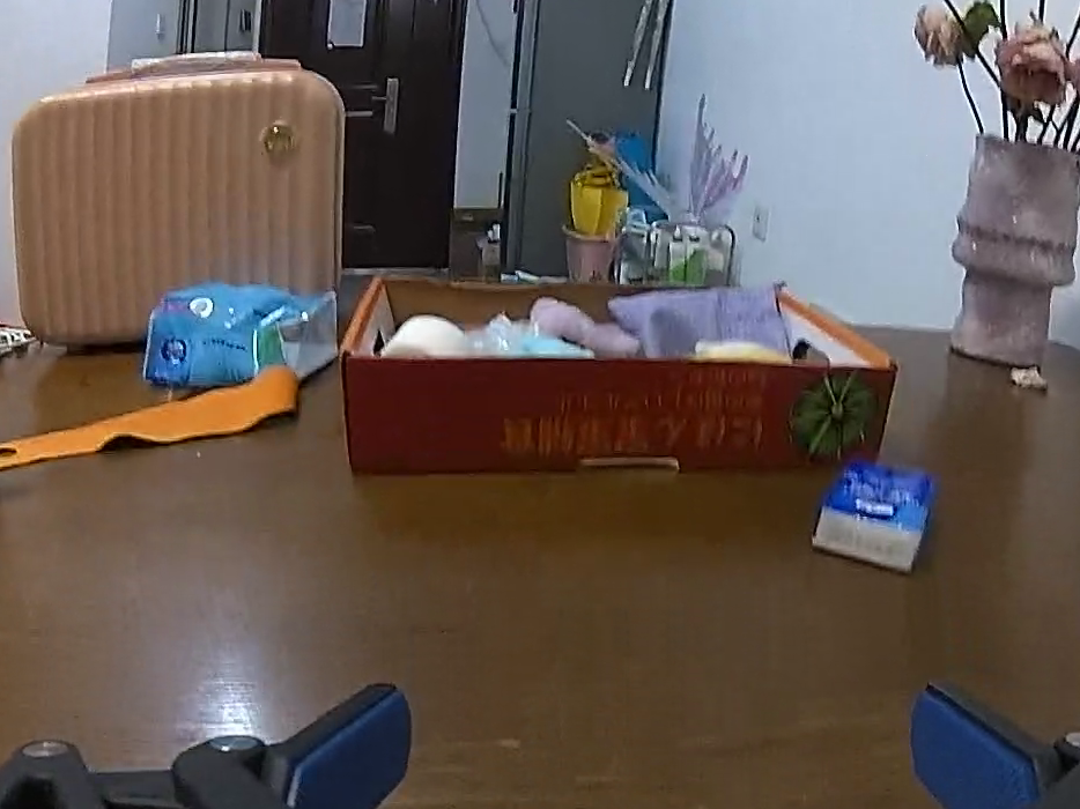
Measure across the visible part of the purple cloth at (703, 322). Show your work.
Physical size ≈ 12.6 cm
Endpoints: (619, 325), (783, 320)
Apparent size = sqrt((783 - 619)^2 + (325 - 320)^2) = 164 px
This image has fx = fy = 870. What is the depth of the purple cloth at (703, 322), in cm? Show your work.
Depth = focal length * physical size / apparent size = 870 * 12.6 / 164 = 66.8 cm
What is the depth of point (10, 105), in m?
2.014
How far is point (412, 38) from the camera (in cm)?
414.6
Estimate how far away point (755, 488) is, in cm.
49.2
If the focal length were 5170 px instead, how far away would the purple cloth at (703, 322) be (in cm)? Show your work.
Depth = focal length * physical size / apparent size = 5170 * 12.6 / 164 = 397.2 cm
